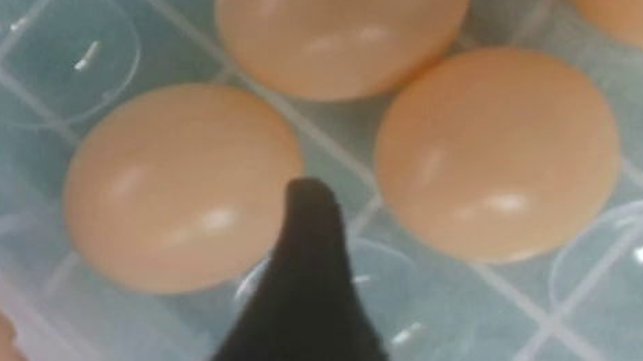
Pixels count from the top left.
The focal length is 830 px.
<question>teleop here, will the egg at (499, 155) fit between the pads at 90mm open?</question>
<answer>yes</answer>
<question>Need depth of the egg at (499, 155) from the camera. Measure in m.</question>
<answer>0.159</answer>
